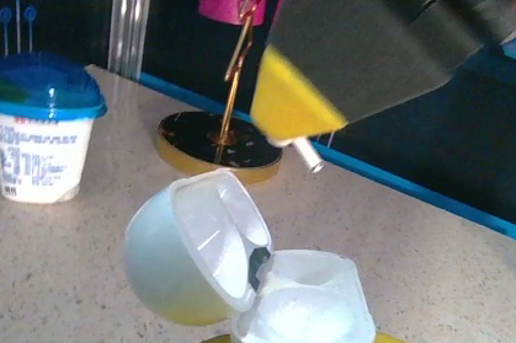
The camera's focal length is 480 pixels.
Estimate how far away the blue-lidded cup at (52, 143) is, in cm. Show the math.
Actual size ≈ 13.0 cm
Edge pixels: (22, 52), (70, 198)
Apparent size = √((70 - 22)² + (198 - 52)²) = 154 px
Depth = focal length · actual size / apparent size = 480 · 13.0 / 154 = 40.5 cm
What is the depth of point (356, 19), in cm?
13.9
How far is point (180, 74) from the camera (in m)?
0.766
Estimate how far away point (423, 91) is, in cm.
14.4
